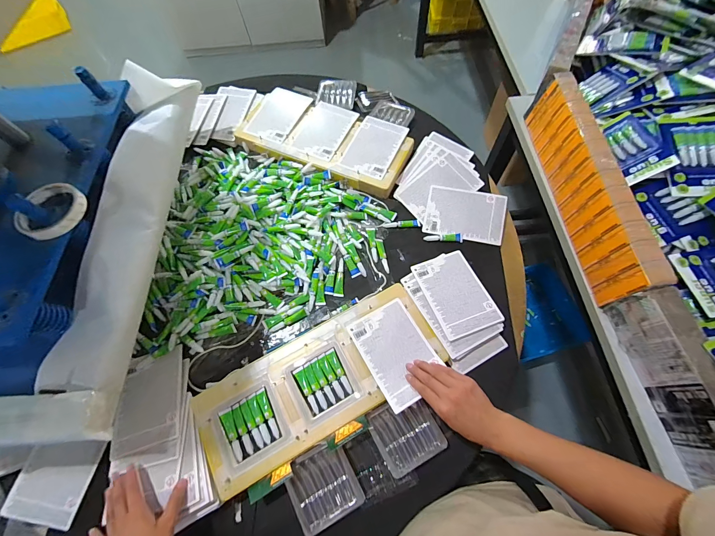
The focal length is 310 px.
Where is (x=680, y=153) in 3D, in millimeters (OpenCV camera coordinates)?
(612, -217, 581)

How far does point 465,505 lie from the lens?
40.5cm

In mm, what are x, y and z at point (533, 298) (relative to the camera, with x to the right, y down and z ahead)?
(783, 138, 1370)

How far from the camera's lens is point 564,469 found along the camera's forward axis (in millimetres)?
387

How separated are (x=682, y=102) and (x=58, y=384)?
3.885ft

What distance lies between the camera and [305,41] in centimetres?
222.7

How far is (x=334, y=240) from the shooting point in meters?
0.66

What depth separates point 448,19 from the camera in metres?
2.10

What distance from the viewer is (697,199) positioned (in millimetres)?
551

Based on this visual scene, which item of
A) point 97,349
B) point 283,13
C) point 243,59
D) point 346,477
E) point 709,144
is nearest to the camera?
point 97,349

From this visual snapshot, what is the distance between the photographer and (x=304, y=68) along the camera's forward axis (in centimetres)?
215.4

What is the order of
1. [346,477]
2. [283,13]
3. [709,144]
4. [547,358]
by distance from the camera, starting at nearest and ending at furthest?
[346,477], [709,144], [547,358], [283,13]

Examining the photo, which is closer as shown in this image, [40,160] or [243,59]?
[40,160]

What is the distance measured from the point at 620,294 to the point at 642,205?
0.19 metres

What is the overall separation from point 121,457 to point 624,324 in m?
0.88

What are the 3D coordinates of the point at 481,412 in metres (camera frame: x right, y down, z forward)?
(0.178, 0.208, 0.442)

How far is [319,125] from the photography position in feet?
2.52

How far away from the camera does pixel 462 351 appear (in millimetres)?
561

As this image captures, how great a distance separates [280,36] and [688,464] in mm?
2763

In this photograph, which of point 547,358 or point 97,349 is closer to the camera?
point 97,349

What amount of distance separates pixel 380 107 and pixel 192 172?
50.7cm

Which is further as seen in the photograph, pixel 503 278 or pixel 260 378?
pixel 503 278

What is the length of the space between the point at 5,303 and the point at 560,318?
158.2 cm
